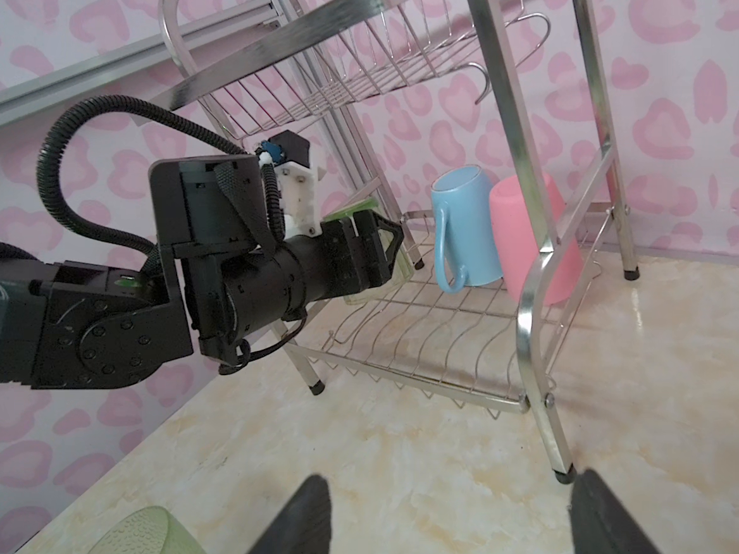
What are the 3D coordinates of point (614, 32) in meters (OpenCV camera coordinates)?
(0.242, -0.227, 0.373)

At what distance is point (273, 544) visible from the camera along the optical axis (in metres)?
0.079

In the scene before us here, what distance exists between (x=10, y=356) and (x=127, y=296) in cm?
5.8

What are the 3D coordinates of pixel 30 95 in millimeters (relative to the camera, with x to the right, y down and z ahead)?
(-387, -201, 567)

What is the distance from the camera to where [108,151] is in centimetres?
64.5

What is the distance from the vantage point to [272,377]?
23.95 inches

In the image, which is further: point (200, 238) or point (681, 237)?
point (681, 237)

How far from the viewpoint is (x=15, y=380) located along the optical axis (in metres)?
0.278

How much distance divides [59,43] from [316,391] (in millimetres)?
521

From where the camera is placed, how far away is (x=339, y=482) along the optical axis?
1.376ft

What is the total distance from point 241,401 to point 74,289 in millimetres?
349

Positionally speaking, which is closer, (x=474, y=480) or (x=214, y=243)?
(x=214, y=243)

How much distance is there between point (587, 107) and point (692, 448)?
13.26 inches

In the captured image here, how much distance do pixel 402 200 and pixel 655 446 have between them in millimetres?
592

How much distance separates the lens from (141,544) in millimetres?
377

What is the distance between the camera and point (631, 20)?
0.356m

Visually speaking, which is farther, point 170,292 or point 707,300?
point 707,300

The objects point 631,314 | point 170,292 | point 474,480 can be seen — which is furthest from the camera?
point 631,314

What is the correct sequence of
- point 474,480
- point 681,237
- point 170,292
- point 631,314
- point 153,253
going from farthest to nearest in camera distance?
point 681,237
point 631,314
point 474,480
point 153,253
point 170,292

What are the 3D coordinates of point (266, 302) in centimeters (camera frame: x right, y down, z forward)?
(-7.3, 1.7, 33.6)

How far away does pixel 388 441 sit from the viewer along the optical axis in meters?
0.426

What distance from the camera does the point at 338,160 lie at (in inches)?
32.56
